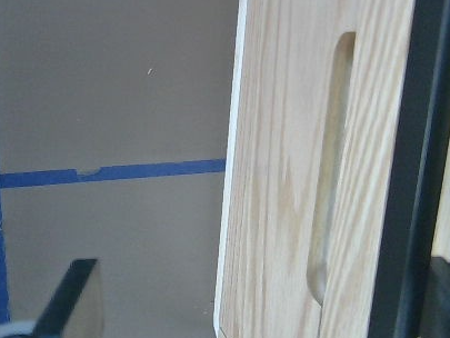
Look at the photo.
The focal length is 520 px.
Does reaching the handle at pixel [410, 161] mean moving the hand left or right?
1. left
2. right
2
